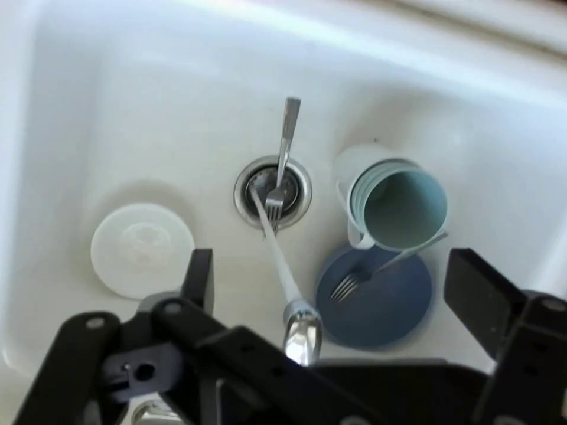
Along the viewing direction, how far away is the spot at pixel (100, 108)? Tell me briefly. Roughly 50.7 cm.
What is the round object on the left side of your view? It is a small white dish.
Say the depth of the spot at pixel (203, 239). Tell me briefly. Somewhere near 61.8 cm.
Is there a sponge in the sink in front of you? No, there is no sponge in the sink.
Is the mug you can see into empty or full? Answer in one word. Empty
